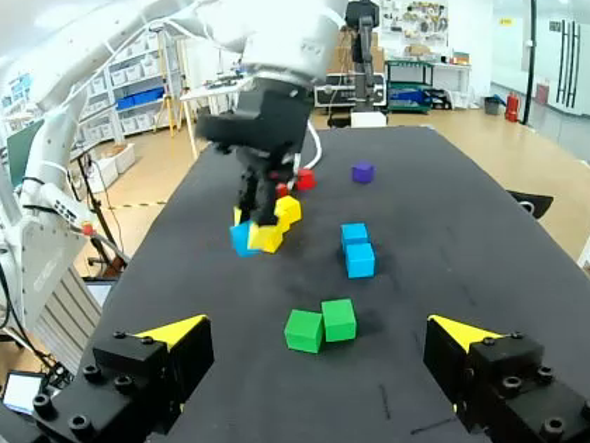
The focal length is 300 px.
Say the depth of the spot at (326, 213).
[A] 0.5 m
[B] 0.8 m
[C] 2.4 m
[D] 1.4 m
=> A
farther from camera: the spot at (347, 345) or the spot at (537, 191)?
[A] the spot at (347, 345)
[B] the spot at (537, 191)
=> B
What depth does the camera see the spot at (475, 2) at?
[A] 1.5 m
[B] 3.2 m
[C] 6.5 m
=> B
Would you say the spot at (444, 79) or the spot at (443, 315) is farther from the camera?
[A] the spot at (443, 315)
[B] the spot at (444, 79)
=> B
